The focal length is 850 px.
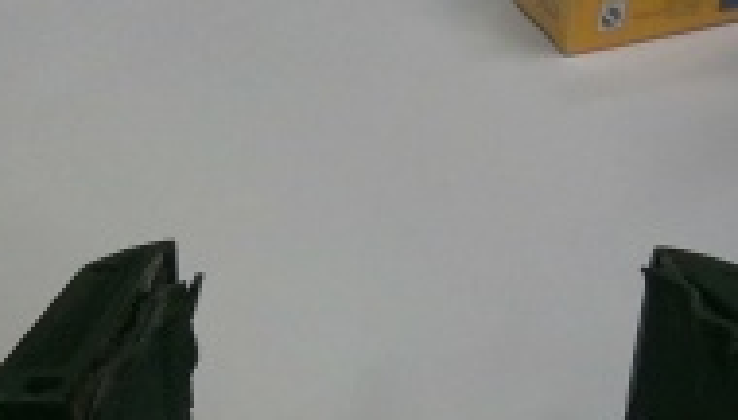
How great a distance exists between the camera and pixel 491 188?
269 mm

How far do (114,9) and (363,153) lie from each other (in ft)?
0.492

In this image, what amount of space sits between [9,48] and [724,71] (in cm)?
27.6

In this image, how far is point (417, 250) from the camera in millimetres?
247

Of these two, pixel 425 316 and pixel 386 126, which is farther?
pixel 386 126

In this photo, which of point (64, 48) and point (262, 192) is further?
point (64, 48)

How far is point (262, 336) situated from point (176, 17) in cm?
18.5

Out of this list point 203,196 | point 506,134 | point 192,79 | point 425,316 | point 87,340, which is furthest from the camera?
point 192,79

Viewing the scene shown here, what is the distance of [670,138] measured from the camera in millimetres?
287

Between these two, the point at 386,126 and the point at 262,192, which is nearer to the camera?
the point at 262,192

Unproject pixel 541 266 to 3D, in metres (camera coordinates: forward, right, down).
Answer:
(0.241, 0.049, 0.016)

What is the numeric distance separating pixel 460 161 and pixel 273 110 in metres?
0.071

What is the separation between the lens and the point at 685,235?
0.822 feet

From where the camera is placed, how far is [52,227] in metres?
0.258

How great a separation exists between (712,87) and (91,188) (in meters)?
0.219

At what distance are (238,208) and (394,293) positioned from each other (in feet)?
0.199

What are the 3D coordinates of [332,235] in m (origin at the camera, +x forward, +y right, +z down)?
(0.253, -0.011, 0.008)

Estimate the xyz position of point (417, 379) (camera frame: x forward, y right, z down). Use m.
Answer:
(0.211, 0.012, 0.043)

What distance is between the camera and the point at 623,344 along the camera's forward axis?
21.9 centimetres

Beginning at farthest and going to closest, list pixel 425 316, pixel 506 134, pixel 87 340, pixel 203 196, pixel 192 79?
1. pixel 192 79
2. pixel 506 134
3. pixel 203 196
4. pixel 425 316
5. pixel 87 340

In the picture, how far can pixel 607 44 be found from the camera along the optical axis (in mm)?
327

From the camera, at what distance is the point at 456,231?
0.253m

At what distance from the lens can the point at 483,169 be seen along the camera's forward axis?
27.6 centimetres
